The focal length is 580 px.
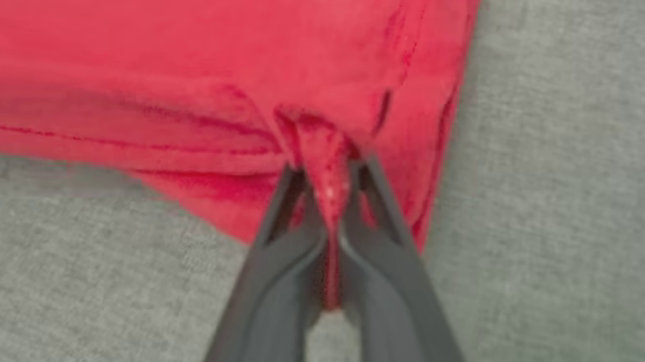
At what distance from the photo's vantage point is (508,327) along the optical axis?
13.4cm

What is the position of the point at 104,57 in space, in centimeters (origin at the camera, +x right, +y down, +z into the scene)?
(-6.3, -3.6, 16.4)

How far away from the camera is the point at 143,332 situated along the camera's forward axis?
0.463 ft

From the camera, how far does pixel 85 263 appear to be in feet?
0.487

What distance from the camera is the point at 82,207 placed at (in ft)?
0.505

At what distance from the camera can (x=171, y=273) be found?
0.145m

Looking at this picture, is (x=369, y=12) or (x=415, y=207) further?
(x=369, y=12)

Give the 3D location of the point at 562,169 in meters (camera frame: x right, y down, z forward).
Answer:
(0.061, -0.003, 0.146)

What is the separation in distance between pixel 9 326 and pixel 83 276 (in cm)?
2.2

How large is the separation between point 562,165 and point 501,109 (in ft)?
0.070

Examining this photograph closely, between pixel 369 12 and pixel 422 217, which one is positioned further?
pixel 369 12

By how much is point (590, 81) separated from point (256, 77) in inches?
3.62

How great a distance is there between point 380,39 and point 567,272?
0.256 feet

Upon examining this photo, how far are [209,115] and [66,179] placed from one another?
4.6 cm

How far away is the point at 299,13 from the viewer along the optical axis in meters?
0.168

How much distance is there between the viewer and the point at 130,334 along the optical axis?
0.464 ft

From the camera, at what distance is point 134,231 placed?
150 mm

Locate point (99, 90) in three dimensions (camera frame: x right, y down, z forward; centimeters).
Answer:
(-5.9, -2.4, 15.0)

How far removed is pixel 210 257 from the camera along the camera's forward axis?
0.477 feet
